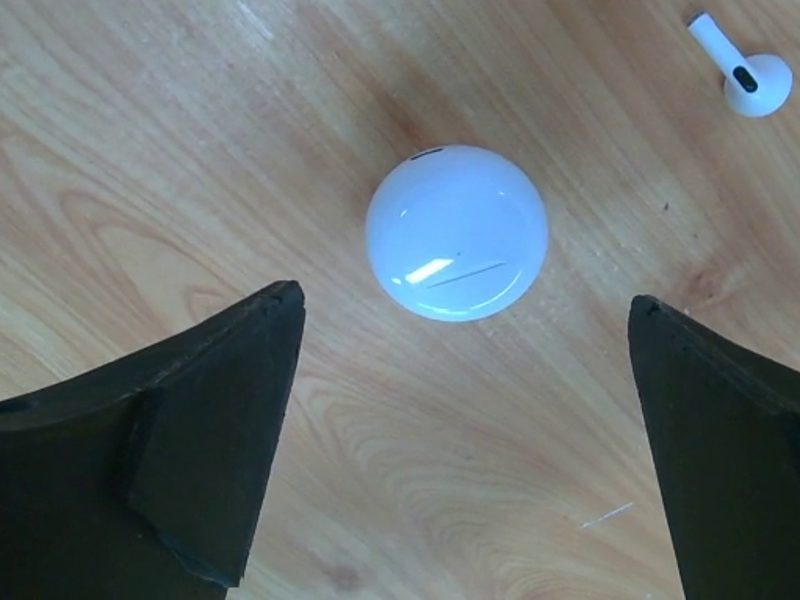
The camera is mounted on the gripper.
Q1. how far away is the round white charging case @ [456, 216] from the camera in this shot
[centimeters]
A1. The depth is 15.5 cm.

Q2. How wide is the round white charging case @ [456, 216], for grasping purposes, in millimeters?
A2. 47 mm

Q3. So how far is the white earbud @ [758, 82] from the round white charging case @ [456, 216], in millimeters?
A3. About 83 mm apart.

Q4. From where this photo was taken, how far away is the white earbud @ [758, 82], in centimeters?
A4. Approximately 15.3 cm.

